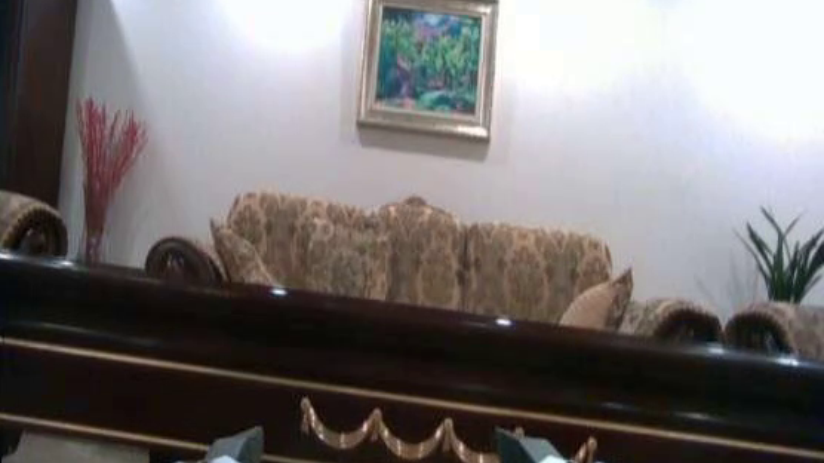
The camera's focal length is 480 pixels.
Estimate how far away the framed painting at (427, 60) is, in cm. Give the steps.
Physical size ≈ 76.4 cm
Edges: (364, 55), (494, 67)
Size in the image = √((494 − 364)² + (67 − 55)²) = 131 px
Distance = focal length × physical size ÷ size in the image = 480 × 76.4 ÷ 131 = 279.9 cm
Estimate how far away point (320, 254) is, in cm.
234.9
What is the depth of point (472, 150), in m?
2.81
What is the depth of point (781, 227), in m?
2.67
